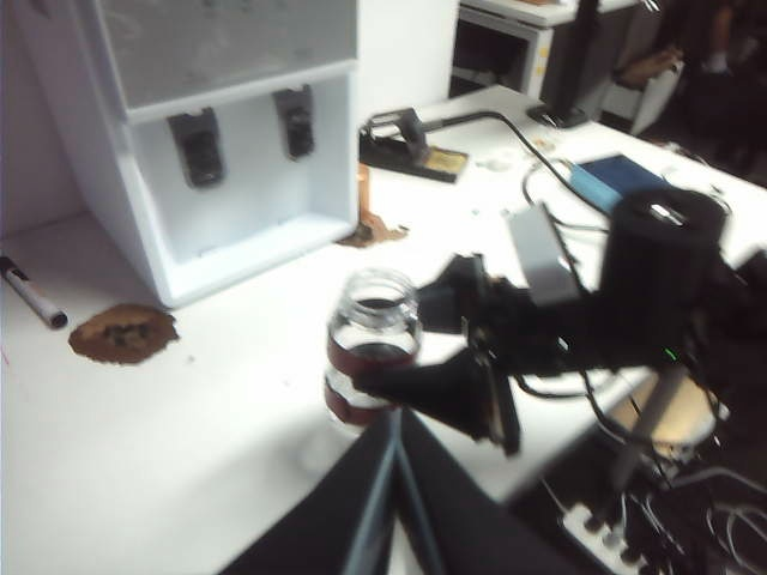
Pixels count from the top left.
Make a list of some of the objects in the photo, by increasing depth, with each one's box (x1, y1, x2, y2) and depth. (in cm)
1. white storage box: [16, 0, 357, 307], 41.5 cm
2. black clip: [168, 108, 224, 188], 49.8 cm
3. black clip: [273, 85, 315, 161], 54.6 cm
4. brown wooden coaster: [68, 304, 179, 364], 56.3 cm
5. dark blue notebook: [570, 155, 672, 214], 74.3 cm
6. white power strip: [562, 503, 647, 575], 110.1 cm

